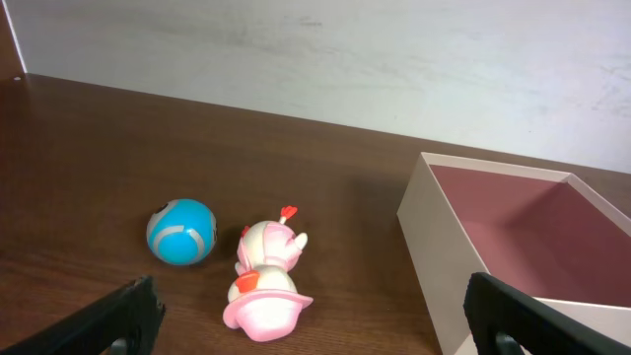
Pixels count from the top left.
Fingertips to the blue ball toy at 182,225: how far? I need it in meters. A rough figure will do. 0.20
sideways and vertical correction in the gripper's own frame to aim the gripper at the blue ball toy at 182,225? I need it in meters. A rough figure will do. left 0.11, down 0.08
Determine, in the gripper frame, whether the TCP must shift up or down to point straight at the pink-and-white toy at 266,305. down
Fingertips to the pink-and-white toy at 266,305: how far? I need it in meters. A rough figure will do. 0.15
